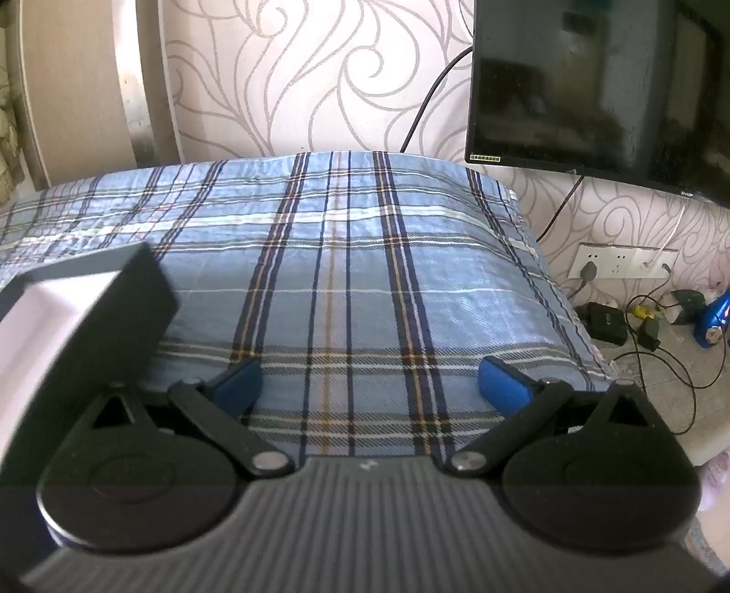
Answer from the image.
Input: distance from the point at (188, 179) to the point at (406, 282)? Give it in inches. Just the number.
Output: 11.5
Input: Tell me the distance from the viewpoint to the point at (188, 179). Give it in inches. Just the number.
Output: 13.3
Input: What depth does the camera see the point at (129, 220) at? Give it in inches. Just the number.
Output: 11.4
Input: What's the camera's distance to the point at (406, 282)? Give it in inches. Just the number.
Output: 8.0
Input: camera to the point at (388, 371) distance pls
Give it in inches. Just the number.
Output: 6.1
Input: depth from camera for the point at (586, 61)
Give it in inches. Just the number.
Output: 12.1
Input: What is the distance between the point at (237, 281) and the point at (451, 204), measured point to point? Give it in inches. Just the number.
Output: 7.3
